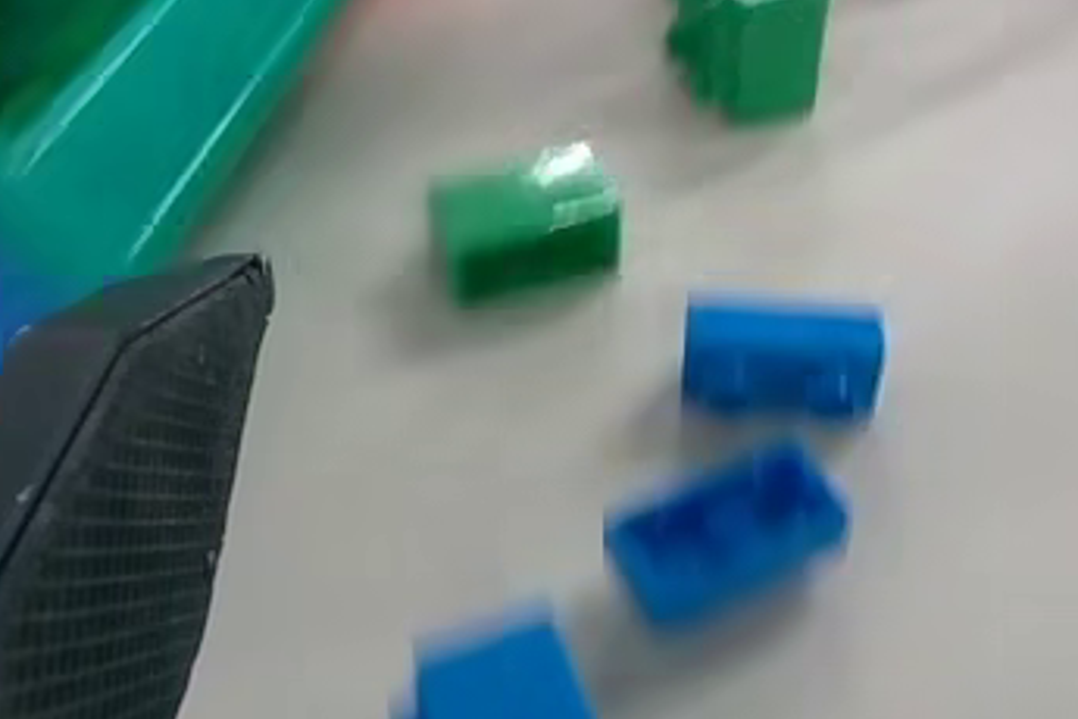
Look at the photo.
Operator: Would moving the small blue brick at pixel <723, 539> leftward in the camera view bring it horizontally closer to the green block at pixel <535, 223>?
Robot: yes
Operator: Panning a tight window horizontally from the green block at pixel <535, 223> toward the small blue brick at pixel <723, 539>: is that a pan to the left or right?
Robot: right
